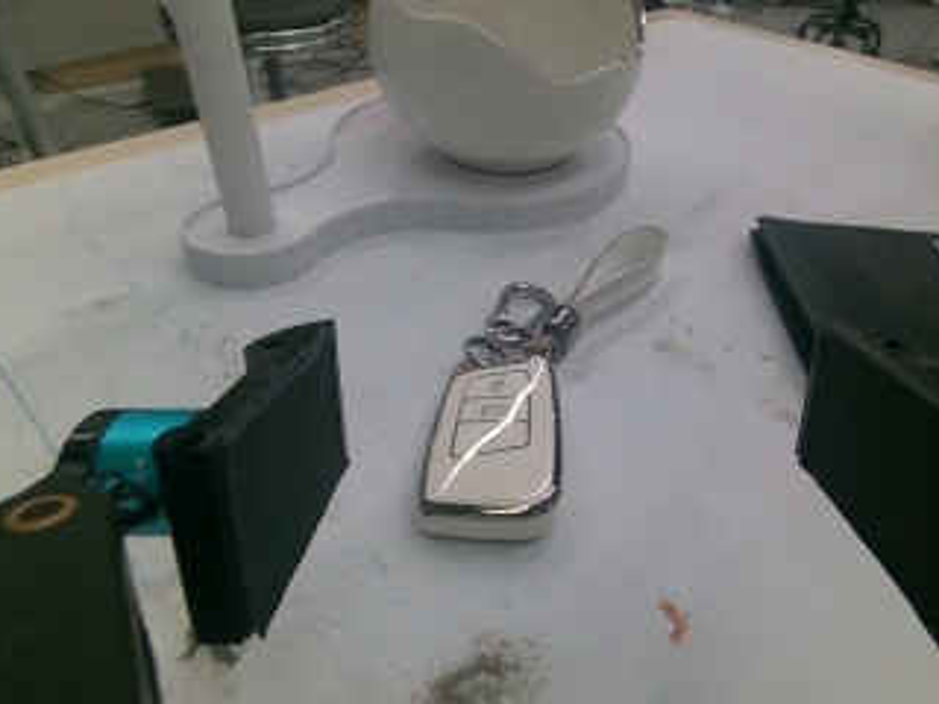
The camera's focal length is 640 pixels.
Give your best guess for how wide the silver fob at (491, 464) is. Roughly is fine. Around 4 centimeters
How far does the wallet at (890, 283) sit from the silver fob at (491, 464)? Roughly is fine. Around 19 centimeters
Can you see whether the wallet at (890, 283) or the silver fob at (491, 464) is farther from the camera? The wallet
